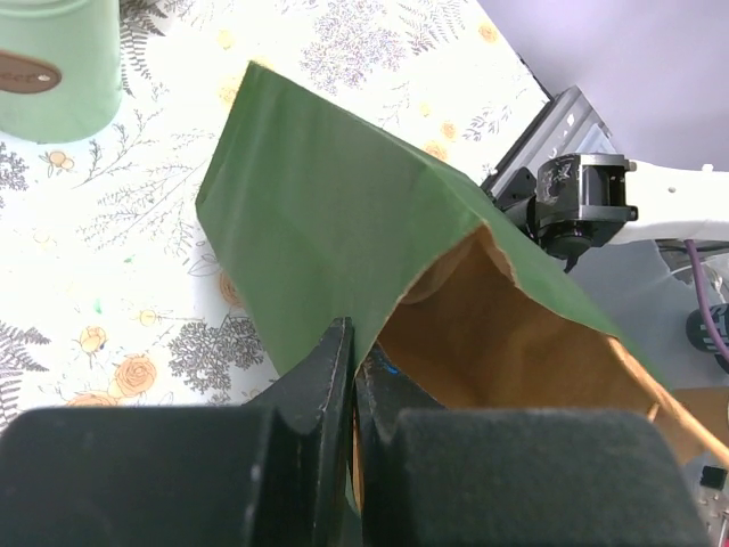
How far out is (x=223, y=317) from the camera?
14.20 inches

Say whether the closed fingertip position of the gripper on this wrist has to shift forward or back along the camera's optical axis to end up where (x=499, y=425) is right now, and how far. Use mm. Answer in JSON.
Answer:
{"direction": "back", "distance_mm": 116}

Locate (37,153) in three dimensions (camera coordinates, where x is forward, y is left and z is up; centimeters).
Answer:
(32.2, 23.2, 9.1)

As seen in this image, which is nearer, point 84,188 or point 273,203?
point 273,203

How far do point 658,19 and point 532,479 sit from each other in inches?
26.44

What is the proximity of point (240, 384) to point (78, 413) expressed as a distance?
0.339 metres

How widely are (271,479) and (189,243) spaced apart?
1.152 ft

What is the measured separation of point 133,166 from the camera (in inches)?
13.80

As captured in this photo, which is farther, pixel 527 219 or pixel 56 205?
pixel 527 219

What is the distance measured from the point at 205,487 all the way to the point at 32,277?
0.350m

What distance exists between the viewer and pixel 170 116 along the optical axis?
1.216 feet

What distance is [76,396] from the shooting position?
1.003 feet

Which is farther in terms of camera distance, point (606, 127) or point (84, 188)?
point (606, 127)

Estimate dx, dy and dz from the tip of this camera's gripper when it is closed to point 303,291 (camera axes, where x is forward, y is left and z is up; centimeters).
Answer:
(1.4, 1.8, 1.3)

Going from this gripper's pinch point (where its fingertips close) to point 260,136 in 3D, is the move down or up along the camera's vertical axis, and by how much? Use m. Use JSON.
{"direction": "up", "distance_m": 0.092}

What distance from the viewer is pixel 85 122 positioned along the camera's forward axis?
1.053 feet

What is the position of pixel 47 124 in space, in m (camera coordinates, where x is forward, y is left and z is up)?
(0.304, 0.212, 0.105)

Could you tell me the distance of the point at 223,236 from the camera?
24.9 cm

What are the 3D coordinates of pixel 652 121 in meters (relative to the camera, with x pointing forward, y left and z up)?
(0.606, -0.407, 0.214)

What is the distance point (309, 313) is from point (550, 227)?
1.050 ft

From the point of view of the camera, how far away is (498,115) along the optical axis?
0.557m

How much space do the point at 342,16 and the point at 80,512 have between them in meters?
0.533

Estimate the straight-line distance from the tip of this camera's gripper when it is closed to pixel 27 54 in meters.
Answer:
0.239

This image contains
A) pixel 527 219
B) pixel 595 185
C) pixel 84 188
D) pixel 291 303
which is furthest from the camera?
pixel 527 219

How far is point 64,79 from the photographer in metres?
0.267

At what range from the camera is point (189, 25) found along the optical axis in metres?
0.393

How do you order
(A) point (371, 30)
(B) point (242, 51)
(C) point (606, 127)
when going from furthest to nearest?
(C) point (606, 127) > (A) point (371, 30) > (B) point (242, 51)
